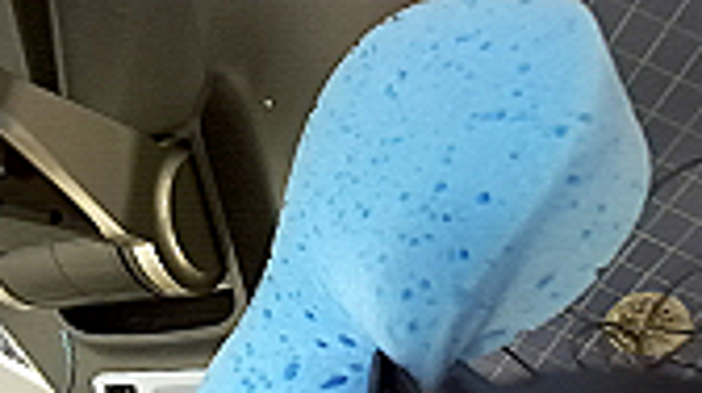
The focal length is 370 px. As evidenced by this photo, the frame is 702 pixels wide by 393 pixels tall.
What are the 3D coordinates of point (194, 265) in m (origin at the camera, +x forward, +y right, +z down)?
(0.277, -0.112, 0.050)

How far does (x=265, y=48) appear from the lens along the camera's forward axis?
0.30m

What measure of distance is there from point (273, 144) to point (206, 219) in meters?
0.08

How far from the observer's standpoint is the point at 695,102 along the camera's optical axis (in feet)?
1.03

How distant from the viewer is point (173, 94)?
354mm

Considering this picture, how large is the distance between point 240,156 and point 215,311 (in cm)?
14.7

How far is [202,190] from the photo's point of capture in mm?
285

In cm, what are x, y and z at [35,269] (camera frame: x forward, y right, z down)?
(26.9, -22.7, 5.2)

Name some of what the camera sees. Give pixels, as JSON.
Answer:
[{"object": "dark floor", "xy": [670, 85]}, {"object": "blue sponge", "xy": [461, 177]}]

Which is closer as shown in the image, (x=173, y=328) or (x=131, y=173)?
(x=131, y=173)

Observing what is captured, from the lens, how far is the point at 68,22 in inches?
14.85

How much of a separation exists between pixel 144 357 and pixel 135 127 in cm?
23.3

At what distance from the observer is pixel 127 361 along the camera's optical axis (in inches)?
14.72

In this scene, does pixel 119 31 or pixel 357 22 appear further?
pixel 119 31

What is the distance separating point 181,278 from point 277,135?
0.14 metres

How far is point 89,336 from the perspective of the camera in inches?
13.80

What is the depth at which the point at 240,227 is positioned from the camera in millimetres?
310
